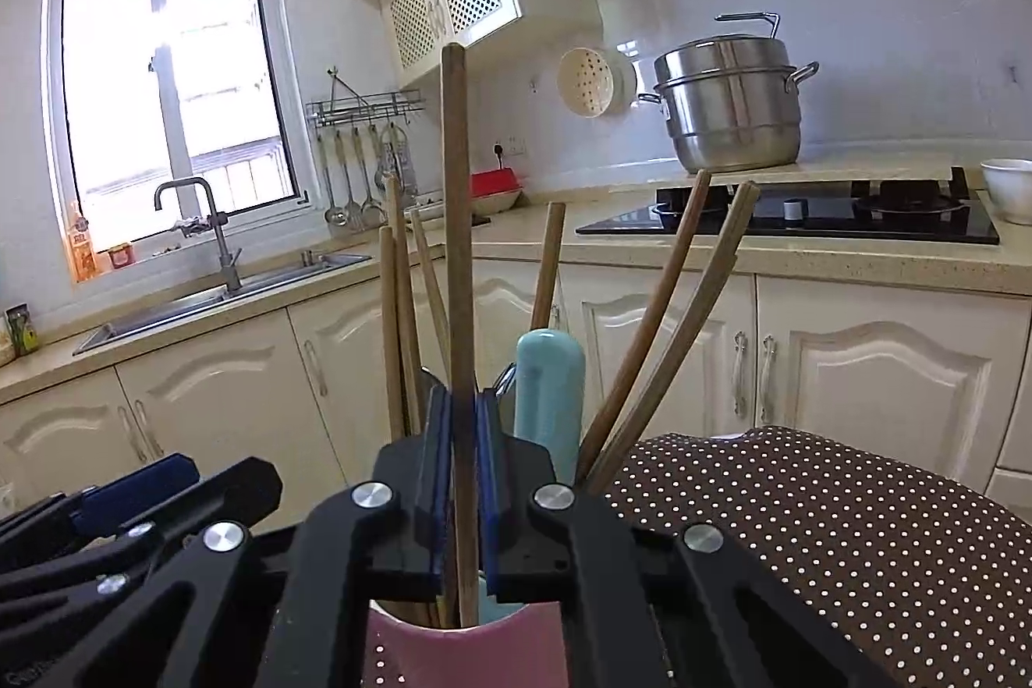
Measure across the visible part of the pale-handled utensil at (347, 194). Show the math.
True size ≈ 34.4 cm
Endpoints: (333, 138), (357, 229)
Size in the image = sqrt((357 - 333)^2 + (229 - 138)^2) = 94 px
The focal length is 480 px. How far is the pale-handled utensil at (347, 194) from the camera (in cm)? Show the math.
Distance from the camera = focal length * true size / size in the image = 480 * 34.4 / 94 = 175.7 cm
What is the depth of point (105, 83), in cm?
128.1
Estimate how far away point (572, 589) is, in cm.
5.9
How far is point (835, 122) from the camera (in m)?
0.789
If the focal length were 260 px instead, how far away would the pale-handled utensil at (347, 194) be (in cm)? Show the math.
Distance from the camera = focal length * true size / size in the image = 260 * 34.4 / 94 = 95.1 cm
